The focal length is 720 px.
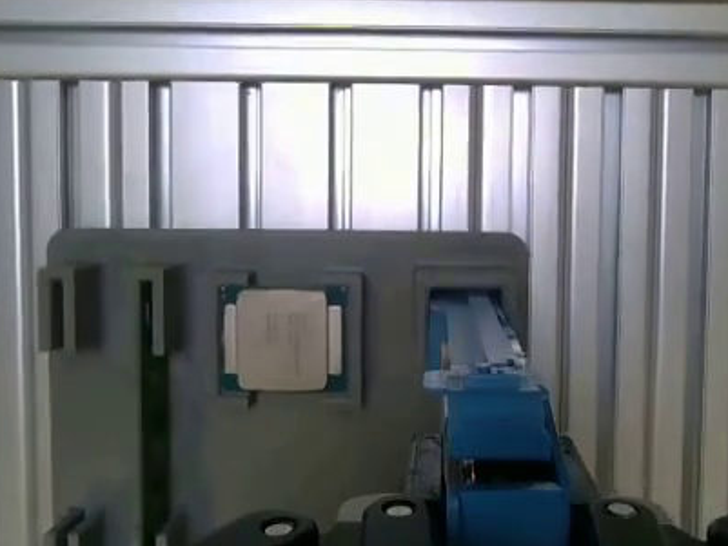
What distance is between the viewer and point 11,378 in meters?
0.334

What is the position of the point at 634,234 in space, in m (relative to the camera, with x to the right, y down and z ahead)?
(0.120, -0.017, 0.306)

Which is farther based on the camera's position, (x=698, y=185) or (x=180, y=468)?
(x=180, y=468)

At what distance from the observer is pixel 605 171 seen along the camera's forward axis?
1.002 ft

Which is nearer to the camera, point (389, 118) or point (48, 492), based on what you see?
point (389, 118)

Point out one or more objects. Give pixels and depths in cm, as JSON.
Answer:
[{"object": "disk", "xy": [498, 490], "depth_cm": 11.3}]

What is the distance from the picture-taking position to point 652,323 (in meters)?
0.309

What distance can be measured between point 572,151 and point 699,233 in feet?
0.223

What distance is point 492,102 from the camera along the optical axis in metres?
0.306

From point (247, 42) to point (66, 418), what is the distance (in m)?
0.181

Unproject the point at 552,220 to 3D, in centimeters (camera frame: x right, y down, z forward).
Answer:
(8.3, -2.3, 30.8)

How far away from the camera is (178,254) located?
0.314m

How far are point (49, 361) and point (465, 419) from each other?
0.253 meters

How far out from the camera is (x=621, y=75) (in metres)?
0.299

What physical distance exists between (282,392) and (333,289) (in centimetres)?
5.3

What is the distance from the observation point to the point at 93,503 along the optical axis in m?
0.329

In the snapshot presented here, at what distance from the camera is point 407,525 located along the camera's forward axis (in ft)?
0.339

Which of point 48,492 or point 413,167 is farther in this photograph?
point 48,492
